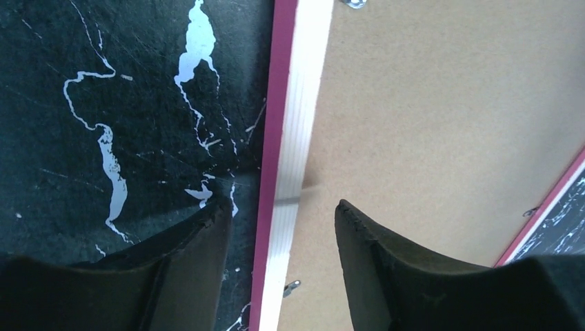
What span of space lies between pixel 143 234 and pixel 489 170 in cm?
25.1

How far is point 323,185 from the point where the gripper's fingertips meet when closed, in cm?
3.1

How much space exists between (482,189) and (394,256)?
220 millimetres

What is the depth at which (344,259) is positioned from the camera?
12.5cm

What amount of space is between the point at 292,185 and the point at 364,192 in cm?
6.0

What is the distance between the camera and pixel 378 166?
178mm

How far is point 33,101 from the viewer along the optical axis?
3.93 inches

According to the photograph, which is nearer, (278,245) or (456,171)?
(278,245)

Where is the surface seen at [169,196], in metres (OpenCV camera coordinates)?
(-0.056, 0.014, 0.142)

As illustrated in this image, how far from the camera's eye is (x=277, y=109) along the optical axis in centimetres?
12.7

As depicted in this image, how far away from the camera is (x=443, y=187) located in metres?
0.220

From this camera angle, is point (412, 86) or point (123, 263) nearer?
point (123, 263)

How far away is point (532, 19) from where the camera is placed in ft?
0.542

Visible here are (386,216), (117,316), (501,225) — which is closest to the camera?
(117,316)

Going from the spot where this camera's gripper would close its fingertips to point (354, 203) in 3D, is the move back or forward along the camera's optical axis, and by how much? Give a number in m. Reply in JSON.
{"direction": "forward", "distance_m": 0.039}

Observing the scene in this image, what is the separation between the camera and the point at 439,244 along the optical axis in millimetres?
272

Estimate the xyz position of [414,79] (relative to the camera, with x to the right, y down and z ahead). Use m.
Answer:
(0.066, -0.046, 0.153)

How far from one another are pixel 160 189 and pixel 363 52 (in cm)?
11.1

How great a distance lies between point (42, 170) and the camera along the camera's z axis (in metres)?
0.113

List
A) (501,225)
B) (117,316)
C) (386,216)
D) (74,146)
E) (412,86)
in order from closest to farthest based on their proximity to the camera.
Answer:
(117,316)
(74,146)
(412,86)
(386,216)
(501,225)

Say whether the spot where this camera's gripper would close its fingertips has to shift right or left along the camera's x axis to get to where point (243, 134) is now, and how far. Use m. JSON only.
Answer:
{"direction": "left", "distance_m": 0.018}

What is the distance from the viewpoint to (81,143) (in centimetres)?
11.3

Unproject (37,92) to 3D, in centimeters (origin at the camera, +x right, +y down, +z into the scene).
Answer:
(-8.4, -2.5, 9.9)

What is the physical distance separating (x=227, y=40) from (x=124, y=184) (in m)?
0.075

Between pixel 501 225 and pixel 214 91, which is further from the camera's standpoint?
pixel 501 225

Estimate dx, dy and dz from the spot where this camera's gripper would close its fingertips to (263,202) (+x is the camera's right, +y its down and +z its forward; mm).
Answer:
(-10, 0, 9)

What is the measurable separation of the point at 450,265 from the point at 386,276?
0.015 metres
